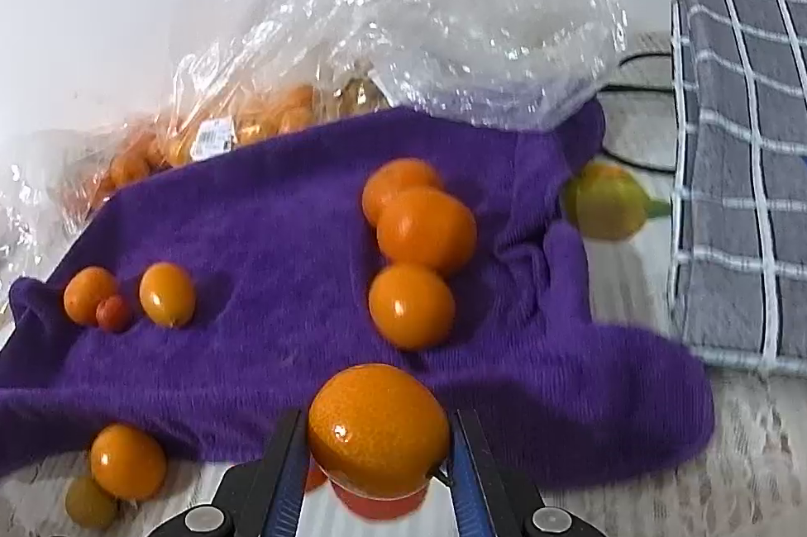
In this photo, of the purple towel and the orange seen at x=379, y=430, the one closer to the camera is the orange.
The estimated width of the orange seen at x=379, y=430 is 31 mm.
The actual distance between the purple towel seen at x=576, y=401 and the orange seen at x=379, y=430 is close to 61 mm.
